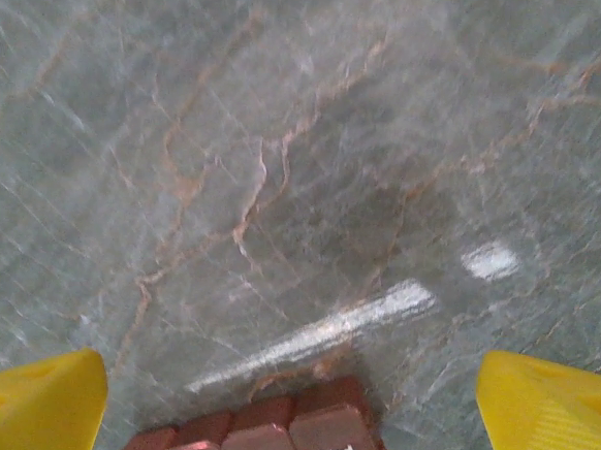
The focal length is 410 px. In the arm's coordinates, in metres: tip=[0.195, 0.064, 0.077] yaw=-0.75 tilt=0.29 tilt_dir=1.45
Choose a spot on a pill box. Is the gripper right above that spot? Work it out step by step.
Pill box: pixel (265, 441)
Where the gripper would land: (321, 273)
Error right in the image ≈ -0.018 m
Error up in the image ≈ -0.062 m
Image right, in the arm's axes = (cos(yaw), sin(yaw)) = (cos(-0.75), sin(-0.75)) = (0.732, -0.682)
Image up, in the arm's axes = (-sin(yaw), cos(yaw)) = (0.682, 0.732)
Move = error right × image right + error up × image up = -0.018 × (0.732, -0.682) + (-0.062) × (0.682, 0.732) = (-0.055, -0.033) m
New position = tip + move = (0.195, 0.064) + (-0.055, -0.033) = (0.140, 0.031) m
Length of the move = √((-0.055)² + (-0.033)²) = 0.064 m
Lined up (within 0.02 m)? 0.064 ≥ 0.02, so no
